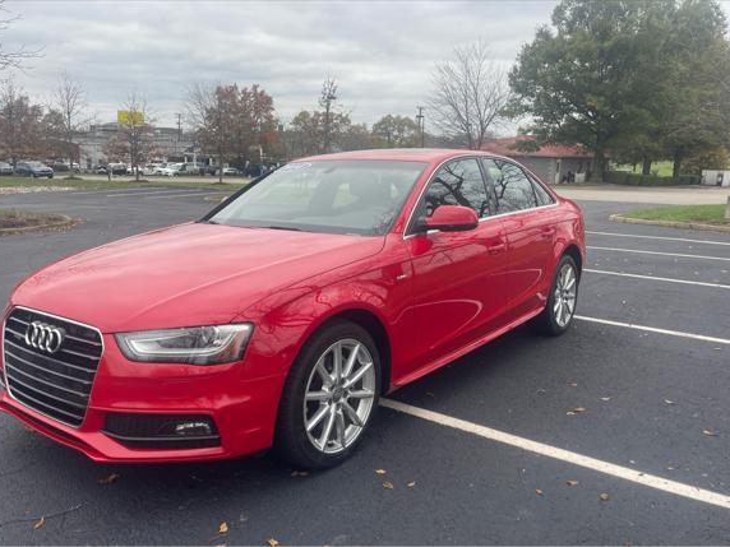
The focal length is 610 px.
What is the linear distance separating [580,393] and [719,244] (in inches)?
418

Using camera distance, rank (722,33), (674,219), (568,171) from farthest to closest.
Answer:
(568,171) > (722,33) > (674,219)

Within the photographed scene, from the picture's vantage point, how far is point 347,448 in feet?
10.8

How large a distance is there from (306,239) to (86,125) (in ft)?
166

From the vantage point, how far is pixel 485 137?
37410 mm

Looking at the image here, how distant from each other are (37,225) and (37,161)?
49.4m

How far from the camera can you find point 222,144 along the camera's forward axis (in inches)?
1580

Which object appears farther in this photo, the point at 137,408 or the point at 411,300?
the point at 411,300

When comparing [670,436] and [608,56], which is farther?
[608,56]

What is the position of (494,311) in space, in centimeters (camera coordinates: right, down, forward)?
(96, 28, 456)

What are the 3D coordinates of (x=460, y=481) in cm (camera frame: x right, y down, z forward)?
(49, 106, 315)

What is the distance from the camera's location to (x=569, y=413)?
4.02 metres

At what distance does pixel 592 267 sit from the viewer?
31.4 ft

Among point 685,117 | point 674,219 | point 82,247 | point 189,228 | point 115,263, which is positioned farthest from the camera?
point 685,117

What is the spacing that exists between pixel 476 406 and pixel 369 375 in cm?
105

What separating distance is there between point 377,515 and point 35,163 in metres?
56.3

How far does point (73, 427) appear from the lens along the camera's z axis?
9.04ft

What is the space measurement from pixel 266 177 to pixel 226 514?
2823mm

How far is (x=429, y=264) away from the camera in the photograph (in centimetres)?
375

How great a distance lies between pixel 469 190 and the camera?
4536 mm

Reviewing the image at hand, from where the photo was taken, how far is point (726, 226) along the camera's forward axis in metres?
15.8

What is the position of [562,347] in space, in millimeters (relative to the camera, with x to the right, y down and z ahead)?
(1729, 649, 5424)

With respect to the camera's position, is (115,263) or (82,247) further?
(82,247)
